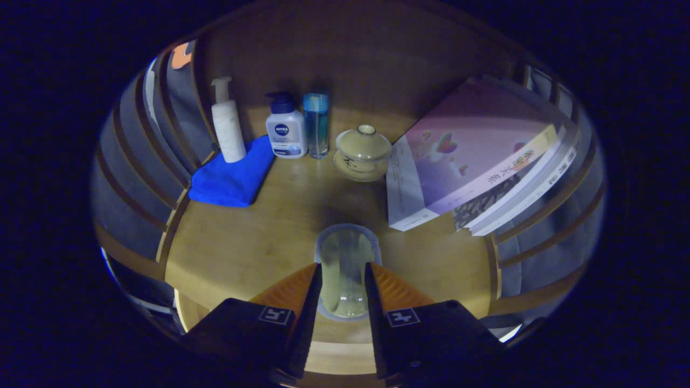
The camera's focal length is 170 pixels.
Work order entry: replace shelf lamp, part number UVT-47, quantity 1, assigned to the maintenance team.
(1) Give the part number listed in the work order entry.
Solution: UVT-47
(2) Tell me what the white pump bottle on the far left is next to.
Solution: It is next to the blue cloth.
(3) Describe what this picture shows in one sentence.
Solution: A gripper with black and orange jaws reaches toward a clear container on a wooden surface, with bottles, a blue cloth, a lidded bowl and some boxes or books behind it.
(4) What's the camera depth reading for the spot at (x=271, y=206)? No need to be exact.
Solution: 22 centimetres
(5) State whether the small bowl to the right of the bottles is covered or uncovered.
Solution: Covered with a lid
